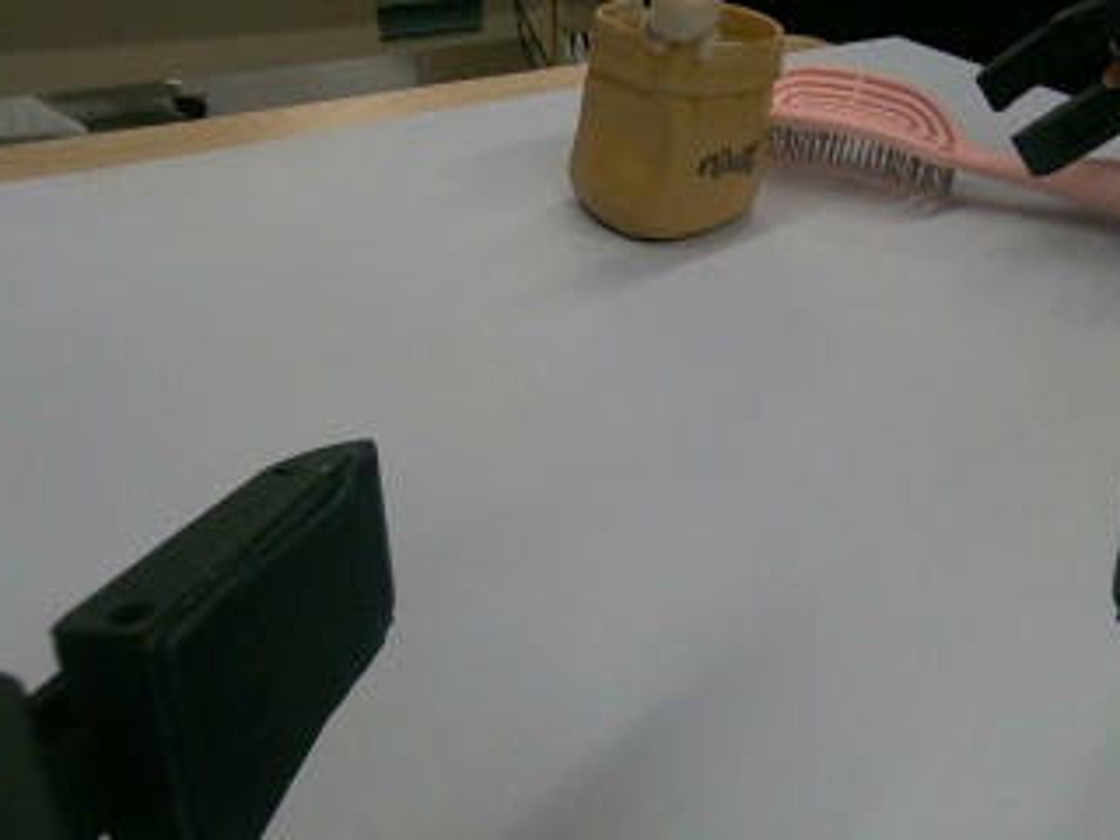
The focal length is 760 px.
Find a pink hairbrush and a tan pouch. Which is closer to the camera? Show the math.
Pink hairbrush: at (859, 127), depth: about 35.9 cm
Tan pouch: at (670, 159), depth: about 29.0 cm
Comparison: 29.0 < 35.9
Answer: tan pouch
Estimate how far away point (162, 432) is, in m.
0.20
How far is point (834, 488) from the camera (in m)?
0.21
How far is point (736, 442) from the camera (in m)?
0.22
